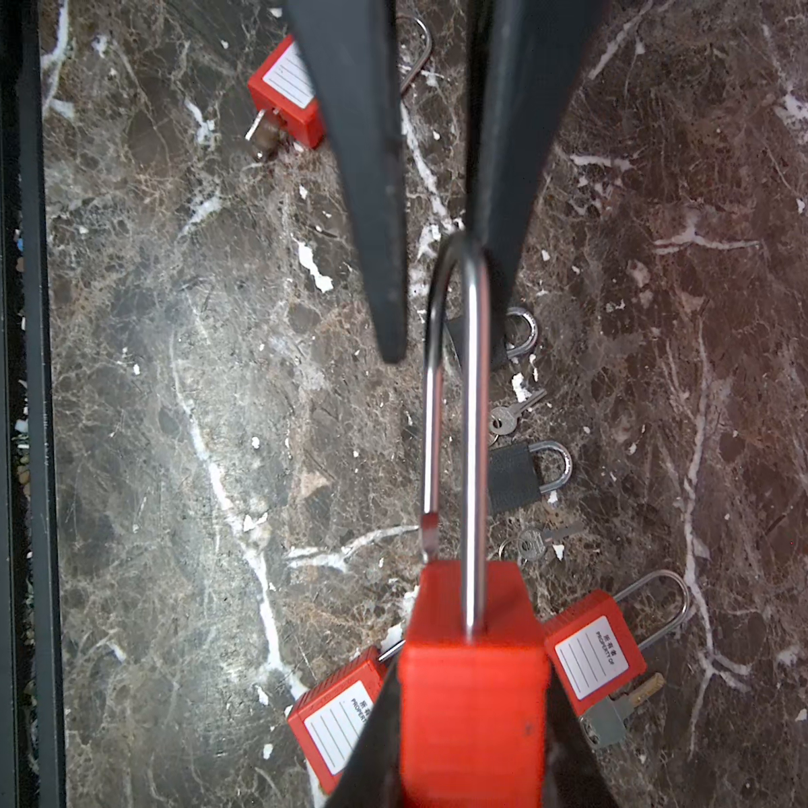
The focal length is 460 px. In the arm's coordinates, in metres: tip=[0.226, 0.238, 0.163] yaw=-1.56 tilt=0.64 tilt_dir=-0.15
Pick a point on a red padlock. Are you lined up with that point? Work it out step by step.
Red padlock: pixel (472, 685)
Where the gripper would land if lowered straight down: (460, 676)
Error right in the image ≈ -0.003 m
Error up in the image ≈ 0.010 m
Image right, in the arm's axes = (cos(yaw), sin(yaw)) = (cos(-1.56), sin(-1.56)) = (0.011, -1.000)
Image up, in the arm's axes = (-sin(yaw), cos(yaw)) = (1.000, 0.011)
Move = error right · image right + error up · image up = -0.003 · (0.011, -1.000) + 0.010 · (1.000, 0.011) = (0.010, 0.003) m
Goal = tip + move = (0.226, 0.238) + (0.010, 0.003) = (0.236, 0.241) m
Distance to move = √(0.010² + 0.003²) = 0.010 m
Lined up (within 0.02 m)? 0.010 < 0.02, so yes
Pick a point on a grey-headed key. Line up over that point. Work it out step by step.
Grey-headed key: pixel (611, 714)
Where the gripper would land if lowered straight down: (460, 676)
Error right in the image ≈ 0.100 m
Error up in the image ≈ -0.075 m
Image right, in the arm's axes = (cos(yaw), sin(yaw)) = (cos(-1.56), sin(-1.56)) = (0.011, -1.000)
Image up, in the arm's axes = (-sin(yaw), cos(yaw)) = (1.000, 0.011)
Move = error right · image right + error up · image up = 0.100 · (0.011, -1.000) + (-0.075) · (1.000, 0.011) = (-0.074, -0.101) m
Goal = tip + move = (0.226, 0.238) + (-0.074, -0.101) = (0.152, 0.137) m
Distance to move = √((-0.074)² + (-0.101)²) = 0.125 m
Lined up before the move (within 0.02 m)? 0.125 ≥ 0.02, so no
